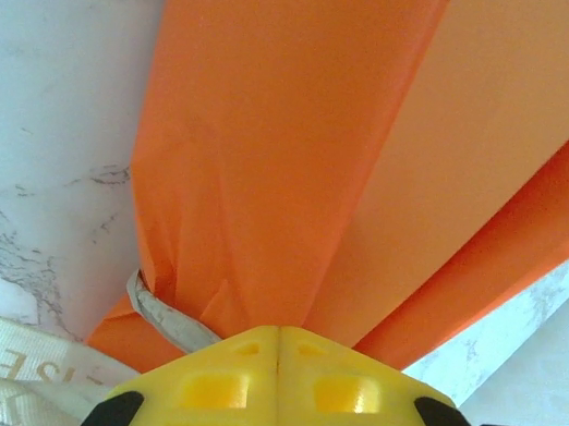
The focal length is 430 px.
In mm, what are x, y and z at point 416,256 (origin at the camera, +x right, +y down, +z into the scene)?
(43, 14, 140)

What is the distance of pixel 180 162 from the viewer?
0.115m

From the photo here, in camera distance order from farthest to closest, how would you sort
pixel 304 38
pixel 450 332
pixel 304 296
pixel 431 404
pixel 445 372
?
pixel 445 372 → pixel 450 332 → pixel 304 296 → pixel 304 38 → pixel 431 404

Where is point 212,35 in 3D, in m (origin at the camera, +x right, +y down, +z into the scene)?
(-0.017, -0.043, 0.102)

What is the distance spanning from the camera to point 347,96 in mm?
103

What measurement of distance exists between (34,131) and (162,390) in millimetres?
100

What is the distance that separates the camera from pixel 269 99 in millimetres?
103

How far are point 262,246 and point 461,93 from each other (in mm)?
73

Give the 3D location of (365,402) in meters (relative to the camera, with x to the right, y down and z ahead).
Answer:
(0.014, 0.032, 0.072)

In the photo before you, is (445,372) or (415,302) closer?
(415,302)

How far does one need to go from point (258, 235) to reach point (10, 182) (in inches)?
3.25

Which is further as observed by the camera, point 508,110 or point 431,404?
point 508,110

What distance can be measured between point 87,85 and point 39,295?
82mm

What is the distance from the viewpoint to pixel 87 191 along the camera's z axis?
0.147m

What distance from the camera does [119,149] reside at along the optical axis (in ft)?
0.477

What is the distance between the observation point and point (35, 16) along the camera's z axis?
113mm

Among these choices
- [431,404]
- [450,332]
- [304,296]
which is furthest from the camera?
[450,332]

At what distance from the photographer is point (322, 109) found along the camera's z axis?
104 mm

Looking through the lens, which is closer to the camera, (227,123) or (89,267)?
(227,123)

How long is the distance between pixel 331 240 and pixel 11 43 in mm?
102

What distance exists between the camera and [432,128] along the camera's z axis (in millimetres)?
122

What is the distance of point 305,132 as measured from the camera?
0.106m
